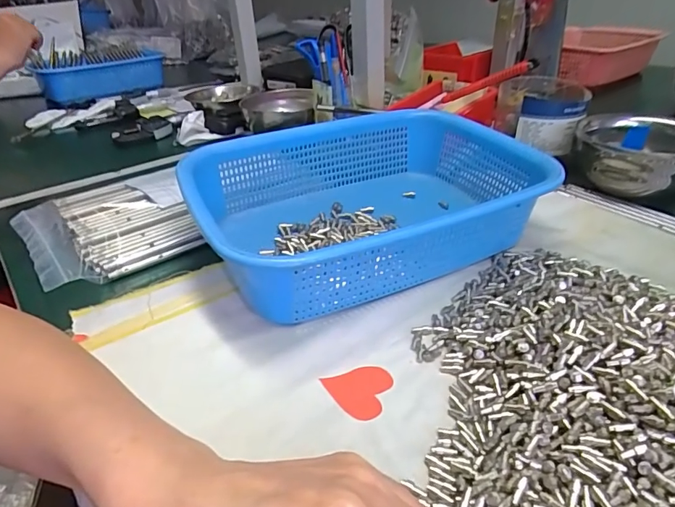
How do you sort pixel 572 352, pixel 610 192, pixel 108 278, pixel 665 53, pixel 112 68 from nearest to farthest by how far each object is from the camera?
pixel 572 352
pixel 108 278
pixel 610 192
pixel 665 53
pixel 112 68

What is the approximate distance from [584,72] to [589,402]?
2.324 feet

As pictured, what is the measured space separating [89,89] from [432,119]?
2.786ft

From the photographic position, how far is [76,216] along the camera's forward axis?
0.429 m

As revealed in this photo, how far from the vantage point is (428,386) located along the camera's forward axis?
27.1 cm

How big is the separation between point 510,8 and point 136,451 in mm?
763

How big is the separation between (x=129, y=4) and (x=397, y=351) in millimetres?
1920

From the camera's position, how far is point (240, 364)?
29.0 centimetres

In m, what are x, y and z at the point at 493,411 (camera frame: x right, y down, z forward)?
(0.085, 0.086, 0.245)

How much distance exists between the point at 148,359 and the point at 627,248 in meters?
0.387

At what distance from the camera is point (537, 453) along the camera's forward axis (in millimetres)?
217

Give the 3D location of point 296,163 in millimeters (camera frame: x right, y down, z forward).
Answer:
(-41, -90, 451)

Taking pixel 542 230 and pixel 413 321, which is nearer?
pixel 413 321

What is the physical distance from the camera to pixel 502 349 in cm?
27.5

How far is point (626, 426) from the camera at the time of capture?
0.221 meters

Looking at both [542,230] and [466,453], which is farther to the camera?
[542,230]

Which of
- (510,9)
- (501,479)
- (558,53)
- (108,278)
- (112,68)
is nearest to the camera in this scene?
(501,479)

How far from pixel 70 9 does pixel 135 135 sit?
1.058 metres

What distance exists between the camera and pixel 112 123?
792 millimetres

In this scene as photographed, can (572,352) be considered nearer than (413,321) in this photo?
Yes

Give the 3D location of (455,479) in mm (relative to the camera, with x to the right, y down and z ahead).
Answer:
(57, 109, 217)

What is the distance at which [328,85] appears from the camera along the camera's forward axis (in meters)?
0.544

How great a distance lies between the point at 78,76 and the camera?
0.963m
